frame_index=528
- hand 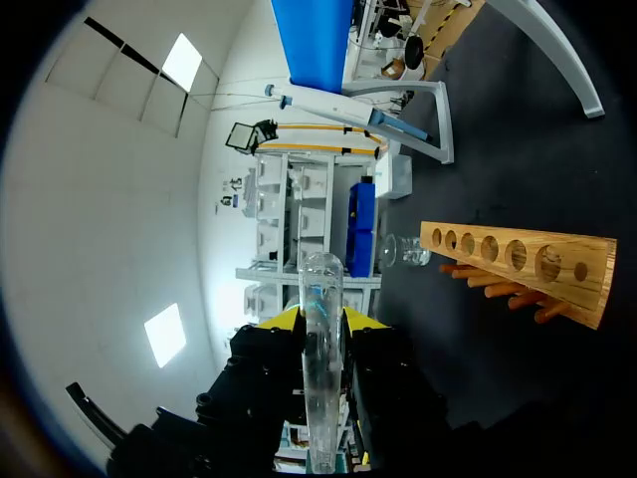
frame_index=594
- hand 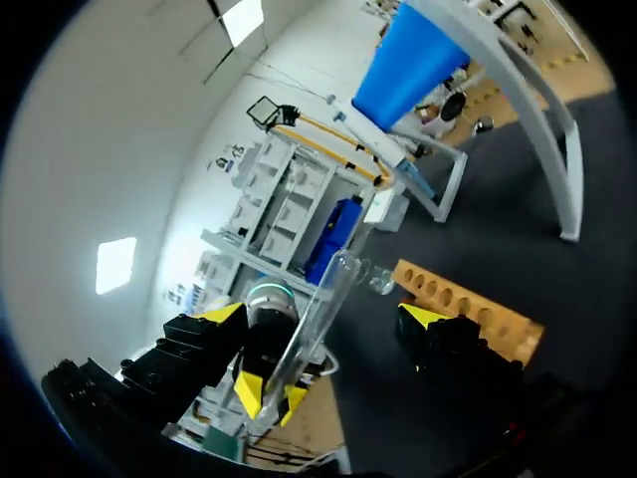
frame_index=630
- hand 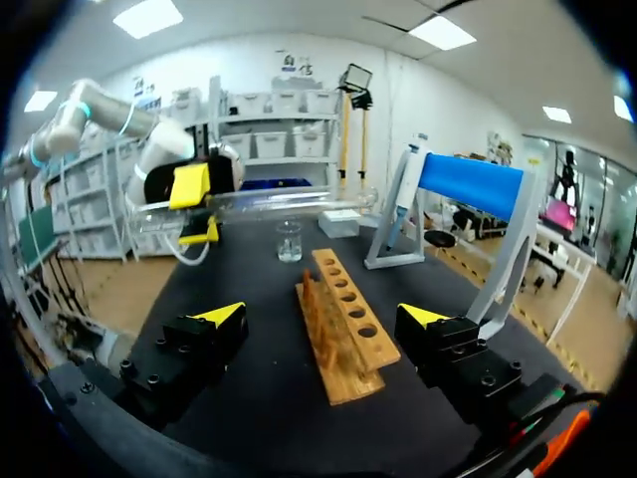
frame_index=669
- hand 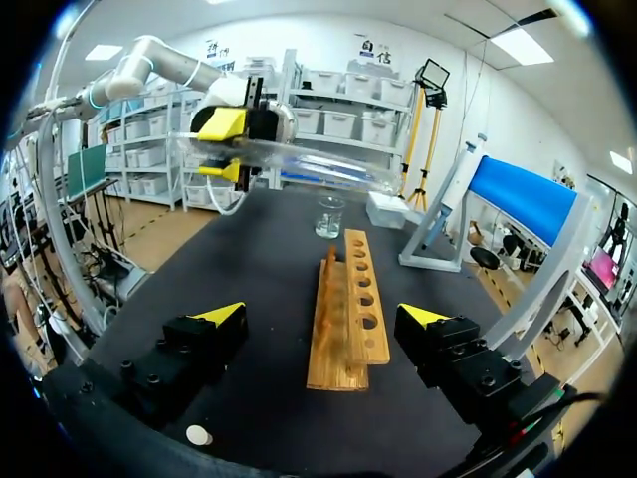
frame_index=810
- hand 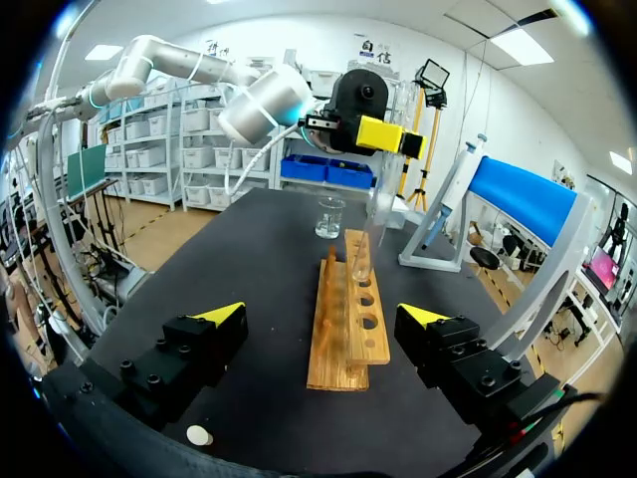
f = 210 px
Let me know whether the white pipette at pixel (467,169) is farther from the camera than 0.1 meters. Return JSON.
{"result": true}

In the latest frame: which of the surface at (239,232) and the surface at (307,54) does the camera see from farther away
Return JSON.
{"result": "surface at (307,54)"}

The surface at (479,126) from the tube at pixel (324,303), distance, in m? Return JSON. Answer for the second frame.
{"result_m": 1.98}

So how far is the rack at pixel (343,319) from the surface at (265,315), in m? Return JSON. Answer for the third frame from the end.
{"result_m": 0.16}

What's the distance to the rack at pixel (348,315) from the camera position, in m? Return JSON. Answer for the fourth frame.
{"result_m": 0.19}

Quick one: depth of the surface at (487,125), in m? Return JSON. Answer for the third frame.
{"result_m": 2.72}

